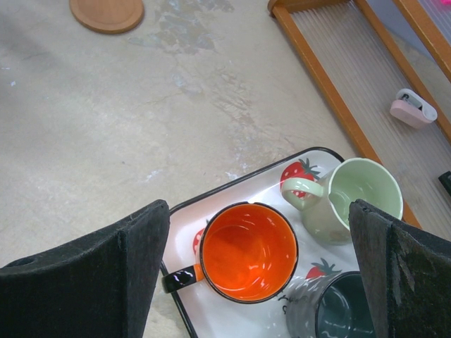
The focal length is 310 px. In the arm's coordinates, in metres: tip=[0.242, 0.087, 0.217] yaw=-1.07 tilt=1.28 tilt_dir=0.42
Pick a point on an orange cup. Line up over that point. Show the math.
Orange cup: at (249, 251)
Spot straight below the gripper: (212, 254)
Offset right in the picture ≈ 0.040 m
Offset up in the picture ≈ 0.004 m
Picture right, in the arm's axes = (cos(yaw), sin(yaw)) = (cos(-1.07), sin(-1.07)) = (0.480, -0.877)
Picture up, in the arm's axes = (-sin(yaw), cos(yaw)) = (0.877, 0.480)
Move = offset right · picture right + offset up · picture up = 0.040 · (0.480, -0.877) + 0.004 · (0.877, 0.480) = (0.023, -0.033) m
New position = tip + move = (0.242, 0.087) + (0.023, -0.033) = (0.265, 0.054) m
Length of the move = √(0.023² + (-0.033)²) = 0.040 m
Already lined up (within 0.02 m)? 0.040 ≥ 0.02, so no
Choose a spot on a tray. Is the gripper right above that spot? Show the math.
Tray: at (239, 186)
Spot straight below the gripper: (212, 254)
Offset right in the picture ≈ 0.028 m
Offset up in the picture ≈ 0.080 m
Picture right, in the arm's axes = (cos(yaw), sin(yaw)) = (cos(-1.07), sin(-1.07)) = (0.480, -0.877)
Picture up, in the arm's axes = (-sin(yaw), cos(yaw)) = (0.877, 0.480)
Move = offset right · picture right + offset up · picture up = 0.028 · (0.480, -0.877) + 0.080 · (0.877, 0.480) = (0.084, 0.014) m
New position = tip + move = (0.242, 0.087) + (0.084, 0.014) = (0.326, 0.101) m
Length of the move = √(0.084² + 0.014²) = 0.085 m
Lined up (within 0.02 m)? 0.085 ≥ 0.02, so no
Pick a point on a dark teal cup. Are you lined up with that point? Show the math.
Dark teal cup: at (338, 310)
Spot straight below the gripper: (212, 254)
Offset right in the picture ≈ 0.146 m
Offset up in the picture ≈ -0.058 m
Picture right, in the arm's axes = (cos(yaw), sin(yaw)) = (cos(-1.07), sin(-1.07)) = (0.480, -0.877)
Picture up, in the arm's axes = (-sin(yaw), cos(yaw)) = (0.877, 0.480)
Move = offset right · picture right + offset up · picture up = 0.146 · (0.480, -0.877) + (-0.058) · (0.877, 0.480) = (0.019, -0.156) m
New position = tip + move = (0.242, 0.087) + (0.019, -0.156) = (0.261, -0.069) m
Length of the move = √(0.019² + (-0.156)²) = 0.157 m
Lined up (within 0.02 m)? 0.157 ≥ 0.02, so no
